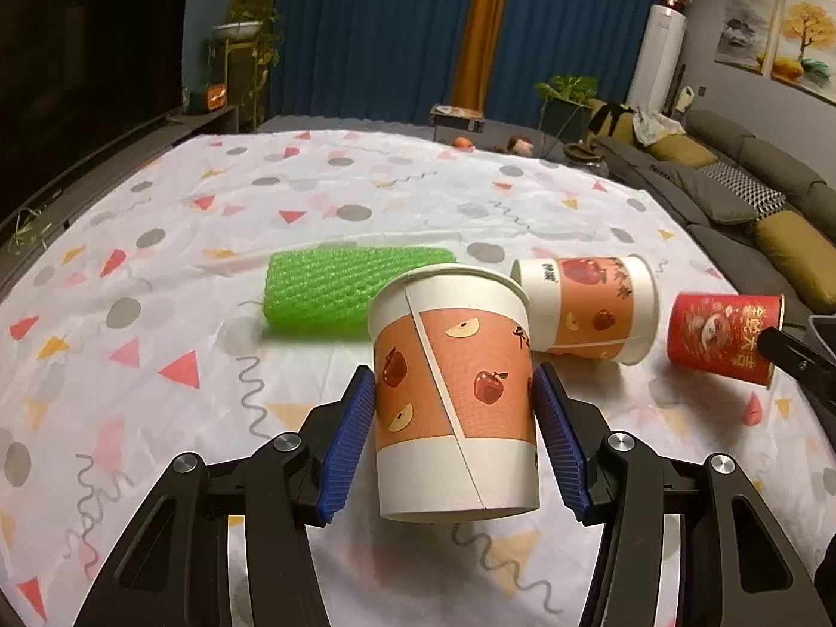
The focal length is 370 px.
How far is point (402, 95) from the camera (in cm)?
279.6
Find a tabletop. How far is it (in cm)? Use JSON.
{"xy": [161, 274], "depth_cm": 20.5}
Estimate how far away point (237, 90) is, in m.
1.655
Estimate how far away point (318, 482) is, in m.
0.066
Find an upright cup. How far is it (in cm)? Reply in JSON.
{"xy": [456, 400], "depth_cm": 9.9}
